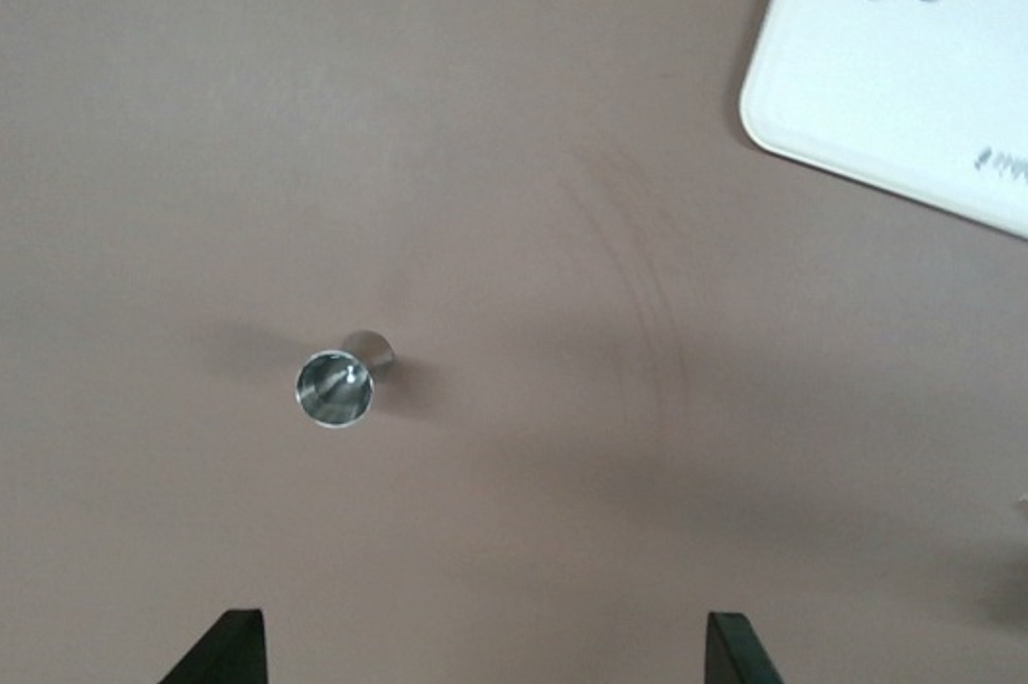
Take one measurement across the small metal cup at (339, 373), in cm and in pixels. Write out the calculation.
Physical size ≈ 4.3 cm
Opposite edges: (311, 358), (372, 391)
Size in the image = sqrt((372 - 311)^2 + (391 - 358)^2) = 69 px
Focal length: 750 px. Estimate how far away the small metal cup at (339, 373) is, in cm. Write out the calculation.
Depth = focal length * physical size / size in the image = 750 * 4.3 / 69 = 46.7 cm
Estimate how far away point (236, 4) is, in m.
0.512
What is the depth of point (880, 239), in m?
0.568
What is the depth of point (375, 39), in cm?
52.2
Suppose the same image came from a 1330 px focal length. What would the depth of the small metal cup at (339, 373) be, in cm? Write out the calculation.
Depth = focal length * physical size / size in the image = 1330 * 4.3 / 69 = 82.9 cm
